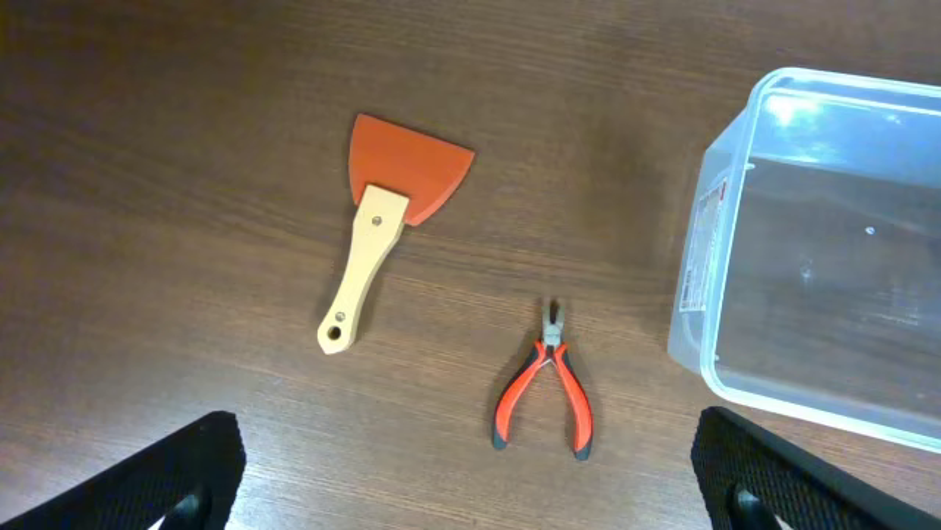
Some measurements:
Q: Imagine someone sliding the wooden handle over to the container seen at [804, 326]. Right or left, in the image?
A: right
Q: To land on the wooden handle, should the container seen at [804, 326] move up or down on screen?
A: up
